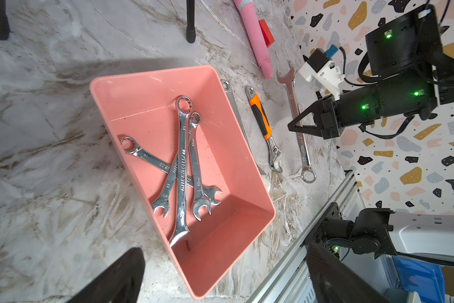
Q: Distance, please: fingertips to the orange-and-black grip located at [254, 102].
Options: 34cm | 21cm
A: 34cm
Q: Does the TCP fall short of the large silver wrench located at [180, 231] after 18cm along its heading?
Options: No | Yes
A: No
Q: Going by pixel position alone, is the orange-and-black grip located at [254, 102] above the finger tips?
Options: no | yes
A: yes
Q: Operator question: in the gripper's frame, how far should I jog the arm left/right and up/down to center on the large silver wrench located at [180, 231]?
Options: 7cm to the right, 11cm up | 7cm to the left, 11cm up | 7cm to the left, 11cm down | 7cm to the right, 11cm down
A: 7cm to the left, 11cm down
